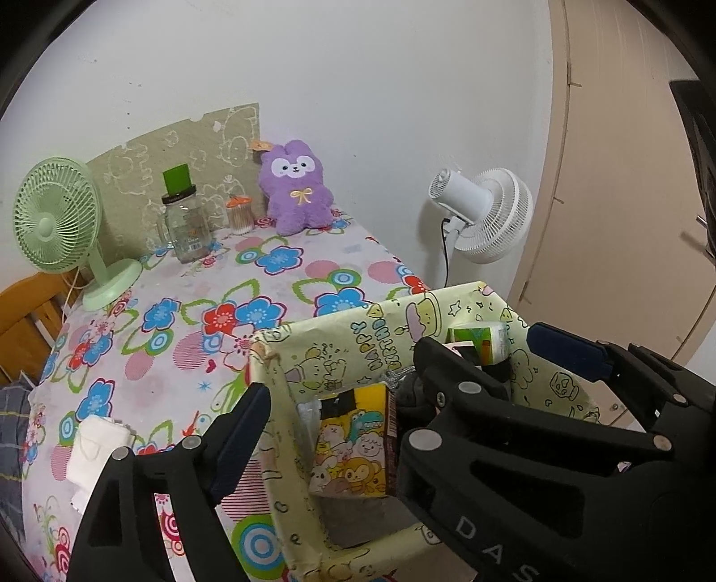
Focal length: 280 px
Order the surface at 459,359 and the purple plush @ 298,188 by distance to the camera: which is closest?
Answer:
surface at 459,359
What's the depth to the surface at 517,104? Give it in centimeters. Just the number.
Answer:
65.9
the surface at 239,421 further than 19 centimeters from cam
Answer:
No
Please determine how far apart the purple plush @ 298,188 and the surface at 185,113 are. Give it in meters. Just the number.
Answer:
0.332
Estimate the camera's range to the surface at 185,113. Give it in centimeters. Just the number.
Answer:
38.1
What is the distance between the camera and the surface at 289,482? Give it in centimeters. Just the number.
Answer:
12.0
